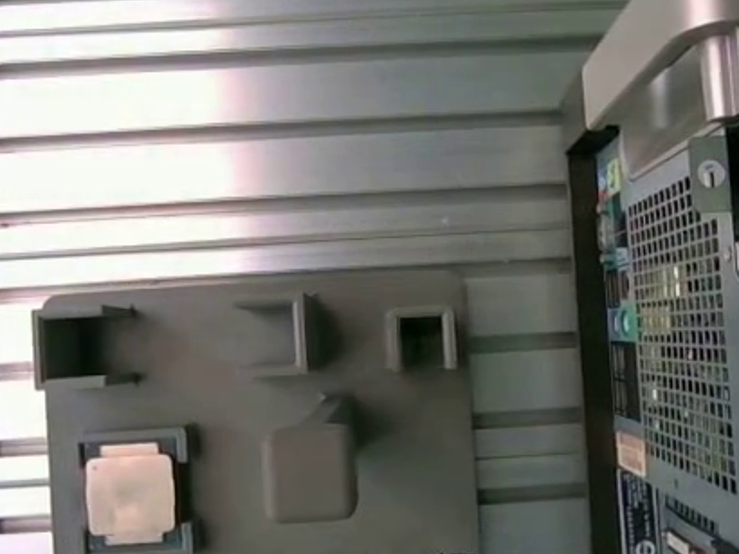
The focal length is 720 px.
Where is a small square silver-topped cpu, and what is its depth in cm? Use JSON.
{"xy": [130, 488], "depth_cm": 35.0}
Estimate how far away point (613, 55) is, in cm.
28.2
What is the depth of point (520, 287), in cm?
37.9
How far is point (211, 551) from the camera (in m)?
0.36
